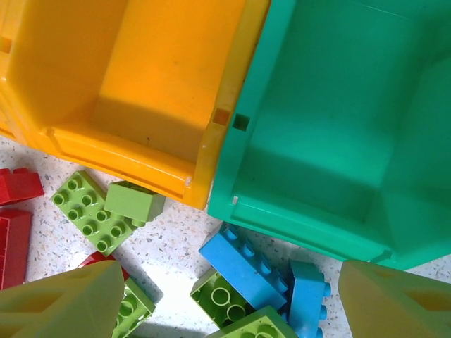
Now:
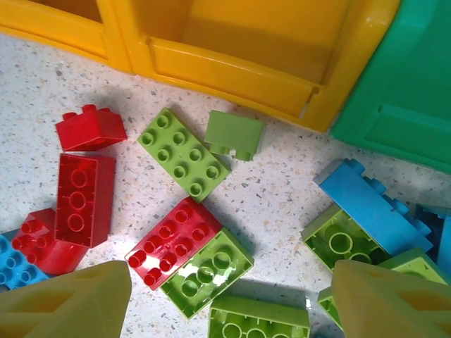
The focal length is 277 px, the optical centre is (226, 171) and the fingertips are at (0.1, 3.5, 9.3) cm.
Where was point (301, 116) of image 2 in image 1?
[183, 197]
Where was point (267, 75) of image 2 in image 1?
[151, 166]
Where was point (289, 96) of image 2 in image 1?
[170, 182]
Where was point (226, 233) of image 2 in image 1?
[129, 284]
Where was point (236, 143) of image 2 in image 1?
[131, 213]
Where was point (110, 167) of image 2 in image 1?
[26, 221]
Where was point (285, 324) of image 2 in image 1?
out of view
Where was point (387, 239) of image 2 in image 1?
[252, 296]
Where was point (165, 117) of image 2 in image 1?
[75, 180]
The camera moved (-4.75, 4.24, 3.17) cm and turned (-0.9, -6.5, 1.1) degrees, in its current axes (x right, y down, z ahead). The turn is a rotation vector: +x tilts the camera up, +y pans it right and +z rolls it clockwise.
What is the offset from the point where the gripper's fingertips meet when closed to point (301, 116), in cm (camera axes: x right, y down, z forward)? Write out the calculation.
In image 1: (183, 197)
Lens distortion: small
Corrected for the turn = (183, 197) rotated by (0.9, 6.5, -1.1) degrees = (215, 193)
Shift in x = 215 - 301 = -86 px
Pixels from centre = 215 - 226 = -11 px
Depth = (focal length * move right - pixels from centre * move ahead) / shift = (277 * (-4.75) - (-11) * 3.17) / (-86) = (-1315.75 - (-34.87)) / (-86) = -1280.88 / (-86) = 14.9 cm
Right of the camera = (x - centre x) * depth / focal length = (301 - 226) * 14.9 / 277 = 4.0 cm
Down from the camera = (y - centre y) * depth / focal length = (116 - 171) * 14.9 / 277 = -3.0 cm
Offset = (right, down, depth) - fingertips = (4.0, -3.0, 14.9) - (0.1, 3.5, 9.3) = (3.9, -6.5, 5.6) cm
Between the fingers? no
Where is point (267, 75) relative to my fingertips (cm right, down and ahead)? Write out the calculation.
In image 1: (151, 166)
Lens distortion: small
Corrected for the turn = (151, 166) rotated by (0.9, 6.5, -1.1) degrees = (184, 163)
Shift in y = 163 - 75 = 88 px
Pixels from centre = 163 - 171 = -8 px
Depth = (focal length * move down - pixels from centre * move ahead) / shift = (277 * 4.24 - (-8) * 3.17) / 88 = (1174.48 - (-25.36)) / 88 = 1199.84 / 88 = 13.6 cm
Right of the camera = (x - centre x) * depth / focal length = (267 - 226) * 13.6 / 277 = 2.0 cm
Down from the camera = (y - centre y) * depth / focal length = (75 - 171) * 13.6 / 277 = -4.7 cm
Offset = (right, down, depth) - fingertips = (2.0, -4.7, 13.6) - (0.1, 3.5, 9.3) = (1.9, -8.2, 4.3) cm
Between the fingers? no
